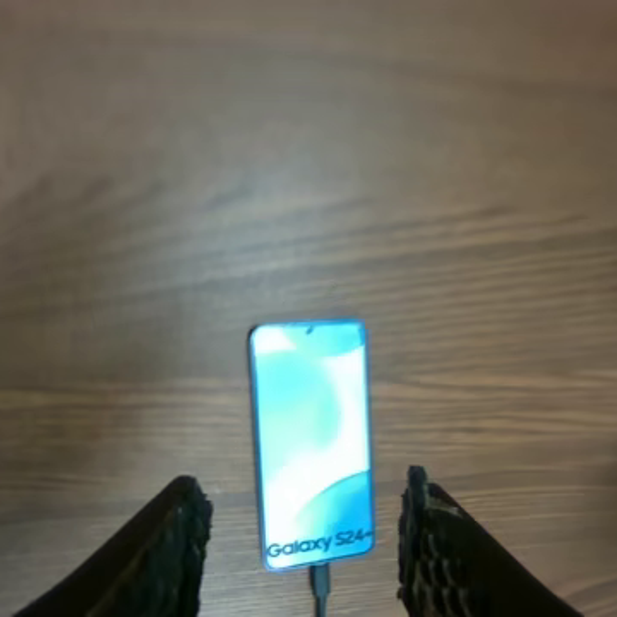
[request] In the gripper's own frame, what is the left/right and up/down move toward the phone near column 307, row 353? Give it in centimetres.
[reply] 0.2 left, 10.9 down
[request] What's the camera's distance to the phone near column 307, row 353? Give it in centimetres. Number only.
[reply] 35.4
